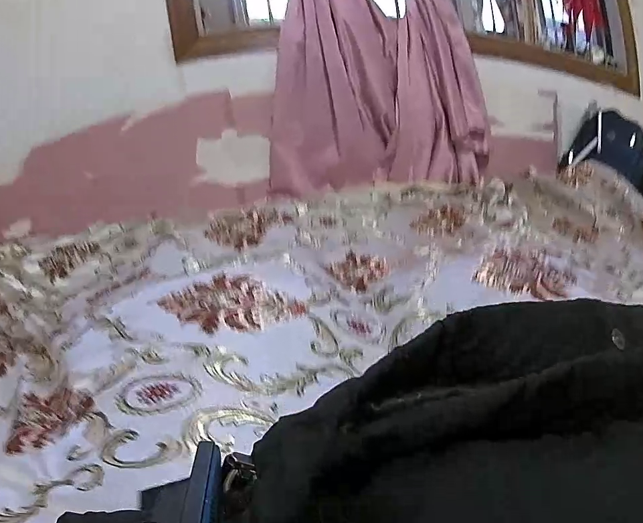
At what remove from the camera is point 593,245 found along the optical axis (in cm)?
90.2

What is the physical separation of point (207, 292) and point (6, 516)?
381 millimetres

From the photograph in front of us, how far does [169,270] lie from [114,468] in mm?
509

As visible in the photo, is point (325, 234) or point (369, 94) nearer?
point (325, 234)

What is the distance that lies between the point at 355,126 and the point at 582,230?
26.76 inches

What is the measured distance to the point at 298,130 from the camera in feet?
3.72

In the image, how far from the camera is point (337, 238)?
0.85m

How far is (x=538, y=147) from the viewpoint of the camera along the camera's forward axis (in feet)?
4.19

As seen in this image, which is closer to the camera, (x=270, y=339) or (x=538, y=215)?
(x=270, y=339)

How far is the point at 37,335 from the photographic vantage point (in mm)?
582

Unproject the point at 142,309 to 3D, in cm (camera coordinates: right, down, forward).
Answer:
(-23.5, 5.8, 51.0)

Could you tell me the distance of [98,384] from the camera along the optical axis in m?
0.37

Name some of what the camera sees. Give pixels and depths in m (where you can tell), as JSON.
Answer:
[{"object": "floral cover", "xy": [253, 312], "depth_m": 0.511}, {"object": "large black fleece garment", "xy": [553, 446]}]

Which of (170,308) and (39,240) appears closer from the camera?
(170,308)

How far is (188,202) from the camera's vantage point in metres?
1.18

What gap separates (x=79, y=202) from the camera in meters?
1.11

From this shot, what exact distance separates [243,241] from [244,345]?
41.4 cm

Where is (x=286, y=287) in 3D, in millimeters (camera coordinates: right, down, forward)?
(-49, 37, 580)
